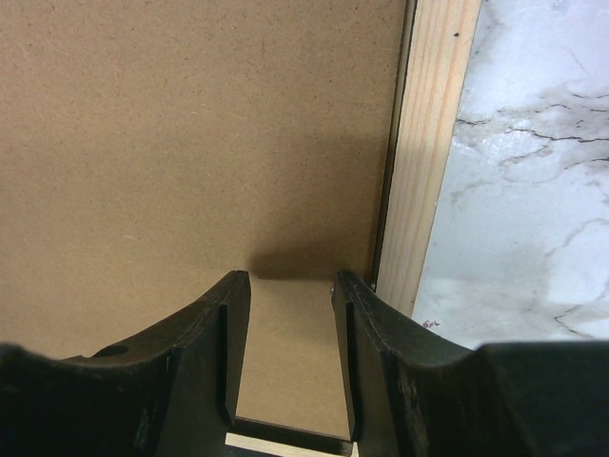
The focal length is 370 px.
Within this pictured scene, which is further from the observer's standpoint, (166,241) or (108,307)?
(108,307)

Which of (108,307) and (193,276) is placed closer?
(193,276)

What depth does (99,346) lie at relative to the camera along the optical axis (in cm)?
21.2

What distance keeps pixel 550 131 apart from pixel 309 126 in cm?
7.7

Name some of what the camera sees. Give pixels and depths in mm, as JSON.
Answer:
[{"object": "board", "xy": [190, 124], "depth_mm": 132}]

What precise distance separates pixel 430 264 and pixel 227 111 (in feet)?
0.32

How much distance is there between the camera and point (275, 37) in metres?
0.11

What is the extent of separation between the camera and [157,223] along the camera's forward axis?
0.16 meters

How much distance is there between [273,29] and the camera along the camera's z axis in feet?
0.37

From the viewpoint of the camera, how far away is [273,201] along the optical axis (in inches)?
5.61

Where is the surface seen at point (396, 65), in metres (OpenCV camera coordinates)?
(0.027, -0.050, 0.111)

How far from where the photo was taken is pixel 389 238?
0.14 m

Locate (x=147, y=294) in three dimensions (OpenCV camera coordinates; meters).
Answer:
(-0.077, 0.031, 0.181)

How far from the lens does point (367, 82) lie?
4.54 inches

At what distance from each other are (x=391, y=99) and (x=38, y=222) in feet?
0.53

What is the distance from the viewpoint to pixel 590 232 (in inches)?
5.17

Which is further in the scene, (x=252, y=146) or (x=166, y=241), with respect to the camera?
(x=166, y=241)

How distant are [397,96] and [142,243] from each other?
0.397ft
